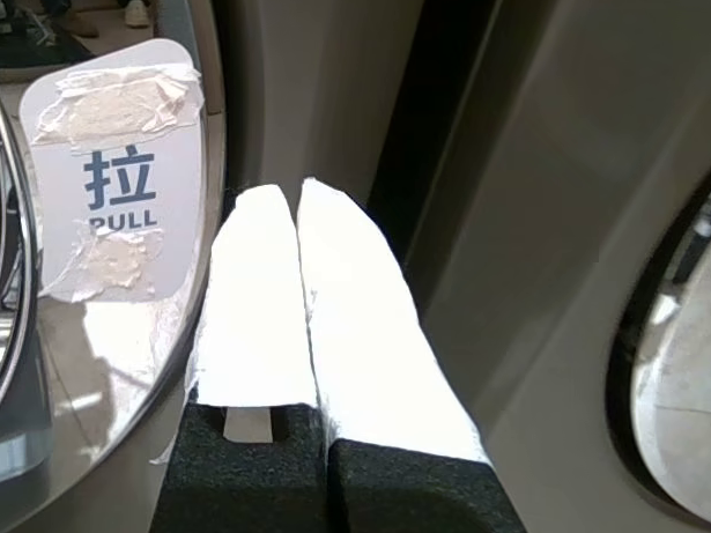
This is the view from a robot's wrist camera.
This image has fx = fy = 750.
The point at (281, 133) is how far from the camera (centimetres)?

24.7 centimetres

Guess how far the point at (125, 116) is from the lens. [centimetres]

21.6 centimetres

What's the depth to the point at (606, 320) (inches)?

12.8 inches

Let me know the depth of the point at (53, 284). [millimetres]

255 millimetres

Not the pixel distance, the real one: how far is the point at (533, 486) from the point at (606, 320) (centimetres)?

14.3 centimetres

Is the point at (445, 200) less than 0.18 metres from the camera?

no

